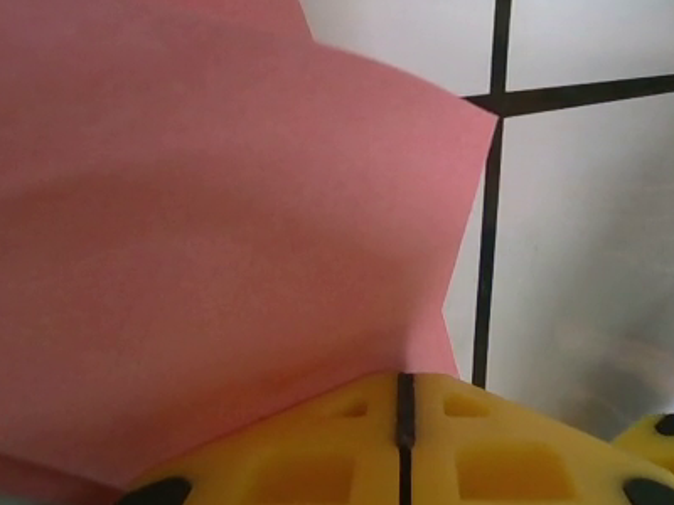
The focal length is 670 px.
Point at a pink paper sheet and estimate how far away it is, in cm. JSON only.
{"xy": [154, 224], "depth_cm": 6.7}
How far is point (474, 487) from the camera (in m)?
0.07
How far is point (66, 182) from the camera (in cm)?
6.0
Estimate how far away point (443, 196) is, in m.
0.10
